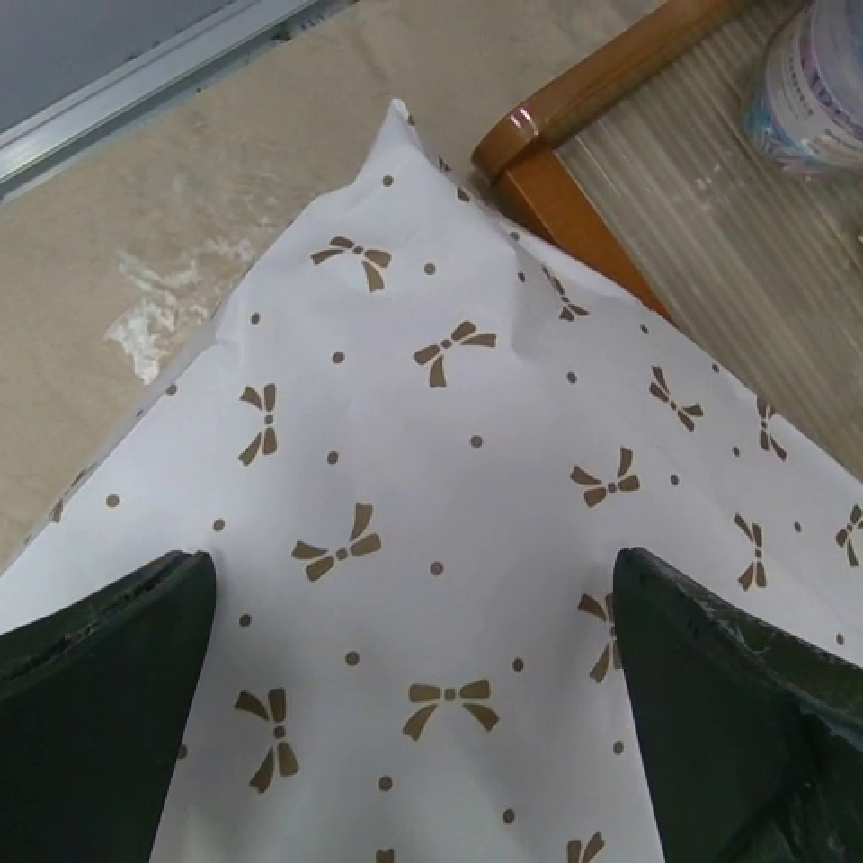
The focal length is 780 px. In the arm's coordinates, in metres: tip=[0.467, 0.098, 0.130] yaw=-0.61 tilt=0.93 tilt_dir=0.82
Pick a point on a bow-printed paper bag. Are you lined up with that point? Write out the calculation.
Bow-printed paper bag: at (435, 427)
Spot straight below the gripper: (408, 562)
Offset right in the image ≈ 0.006 m
Offset up in the image ≈ 0.028 m
Image right, in the arm's axes = (cos(yaw), sin(yaw)) = (cos(-0.61), sin(-0.61)) = (0.820, -0.573)
Image up, in the arm's axes = (-sin(yaw), cos(yaw)) = (0.573, 0.820)
Move = offset right · image right + offset up · image up = 0.006 · (0.820, -0.573) + 0.028 · (0.573, 0.820) = (0.021, 0.020) m
New position = tip + move = (0.467, 0.098) + (0.021, 0.020) = (0.488, 0.118) m
Length of the move = √(0.021² + 0.020²) = 0.029 m
Lined up (within 0.02 m)? 0.029 ≥ 0.02, so no
